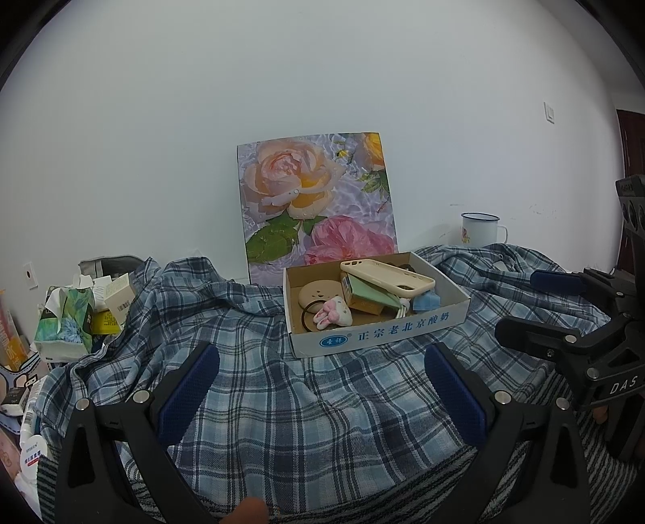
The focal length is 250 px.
Looking at this photo, would you say the shallow white cardboard box at (375, 339) is nearer to the camera than point (284, 388)? (yes/no) Answer: no
What distance separates point (290, 381) from the camera? In millimetres, please. Just the number. Answer: 230
How far is the small pink-and-white plush bunny at (333, 315) from me, looking through this camera? In millimetres, please. Just the number. Answer: 313
Note to self: check how much farther the green card box at (369, 296) is from the camera than the blue-and-white plaid shirt at (282, 395). In millimetres, please. Just the number. Answer: 94
At what distance from the camera does the round tan disc at (317, 292) appear? In millimetres, please. Just the number. Answer: 385
Is distance camera to point (212, 461) smaller than 300 mm? (yes/no) Answer: yes
What is the true 3D distance from the round tan disc at (317, 292) to the green card box at (369, 296)? In millimetres, please. Just the number. Answer: 95
For this image, determine the depth of point (360, 223). In millimetres, please. Just the number. Answer: 472
